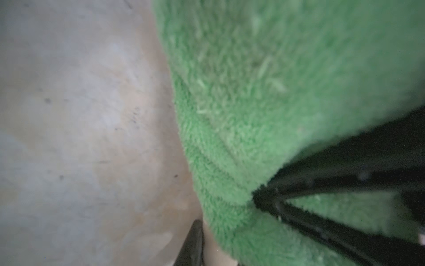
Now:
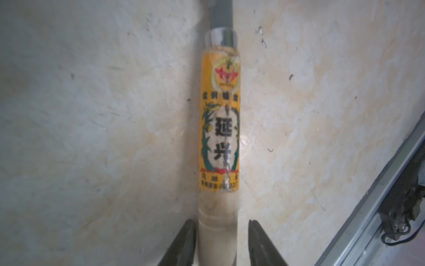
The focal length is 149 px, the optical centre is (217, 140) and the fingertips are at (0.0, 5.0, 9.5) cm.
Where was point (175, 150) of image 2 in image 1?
[164, 225]
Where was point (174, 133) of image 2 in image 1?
[161, 210]
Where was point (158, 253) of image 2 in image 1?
out of view
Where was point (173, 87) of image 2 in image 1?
[161, 168]
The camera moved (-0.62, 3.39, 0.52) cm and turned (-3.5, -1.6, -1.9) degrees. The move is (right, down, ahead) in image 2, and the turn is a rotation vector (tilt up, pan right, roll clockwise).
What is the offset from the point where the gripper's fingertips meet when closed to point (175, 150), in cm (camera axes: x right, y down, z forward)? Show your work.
Match in image 1: (164, 225)
Lens distortion: small
With the camera's turn undone = (164, 225) rotated by (3.5, 1.6, 1.9) degrees = (168, 211)
Disparity in y = 211 − 150 = 61 px
Pixels from centre = 211 − 140 = 71 px
Depth = (focal length × move down − pixels from centre × move ahead) ÷ disparity = (149 × 3.39 − 71 × 0.52) ÷ 61 = (505.11 − 36.92) ÷ 61 = 468.19 ÷ 61 = 7.7 cm
Right of the camera = (x − centre x) × depth ÷ focal length = (175 − 217) × 7.7 ÷ 149 = -2.2 cm
Down from the camera = (y − centre y) × depth ÷ focal length = (150 − 140) × 7.7 ÷ 149 = 0.5 cm
From the fingertips = (right, down, depth) − fingertips = (-2.2, 0.5, 7.7) − (0.0, 5.0, 9.5) = (-2.2, -4.5, -1.8) cm
Between the fingers? no
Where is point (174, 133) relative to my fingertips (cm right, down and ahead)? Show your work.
Match in image 1: (161, 210)
Lens distortion: small
With the camera's turn undone = (161, 210) rotated by (3.5, 1.6, 1.9) degrees = (165, 197)
Disparity in y = 197 − 133 = 64 px
Pixels from centre = 197 − 140 = 57 px
Depth = (focal length × move down − pixels from centre × move ahead) ÷ disparity = (149 × 3.39 − 57 × 0.52) ÷ 64 = (505.11 − 29.64) ÷ 64 = 475.47 ÷ 64 = 7.4 cm
Right of the camera = (x − centre x) × depth ÷ focal length = (174 − 217) × 7.4 ÷ 149 = -2.1 cm
Down from the camera = (y − centre y) × depth ÷ focal length = (133 − 140) × 7.4 ÷ 149 = -0.3 cm
From the fingertips = (right, down, depth) − fingertips = (-2.1, -0.3, 7.4) − (0.0, 5.0, 9.5) = (-2.1, -5.3, -2.1) cm
Between the fingers? no
